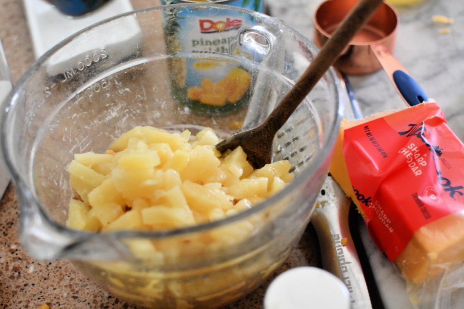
> What's the depth to the copper measuring cup handle at 399,76?
a. 1001 mm b. 518 mm
b.
